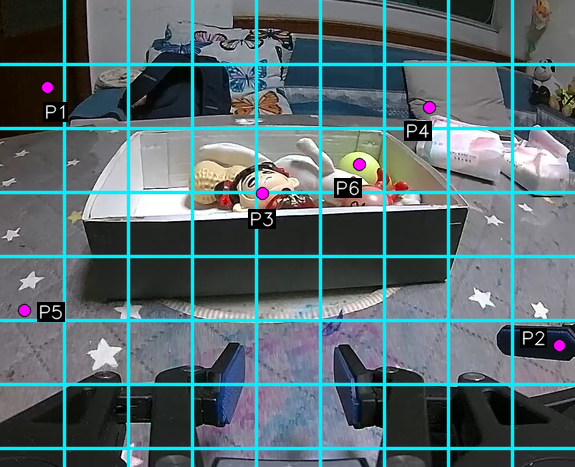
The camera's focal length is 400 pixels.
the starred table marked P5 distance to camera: 26 centimeters.
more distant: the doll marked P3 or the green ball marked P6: The green ball.
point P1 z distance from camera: 195 centimeters.
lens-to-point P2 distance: 17 centimeters.
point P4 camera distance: 193 centimeters.
